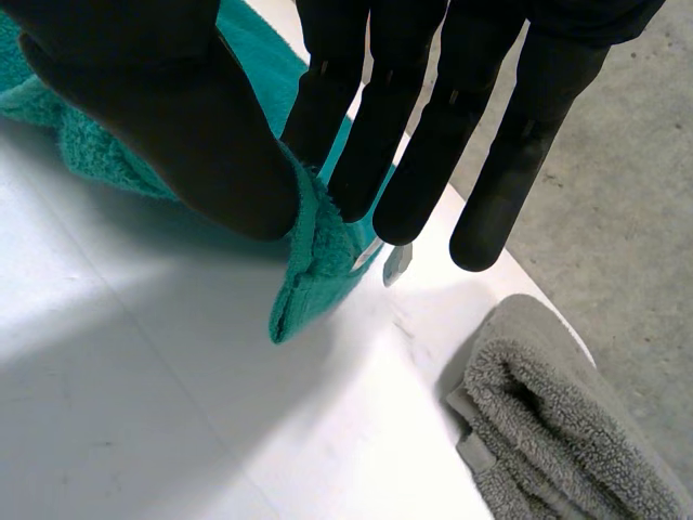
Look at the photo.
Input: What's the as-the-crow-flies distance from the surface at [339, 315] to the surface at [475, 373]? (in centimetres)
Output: 8.3 centimetres
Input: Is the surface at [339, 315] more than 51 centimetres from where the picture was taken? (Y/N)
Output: N
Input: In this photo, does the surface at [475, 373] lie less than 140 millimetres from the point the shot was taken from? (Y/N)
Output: N
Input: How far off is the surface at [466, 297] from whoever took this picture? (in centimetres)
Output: 39.9 centimetres
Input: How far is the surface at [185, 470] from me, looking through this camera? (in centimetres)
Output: 14.7 centimetres
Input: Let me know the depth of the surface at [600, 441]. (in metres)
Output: 0.207 metres
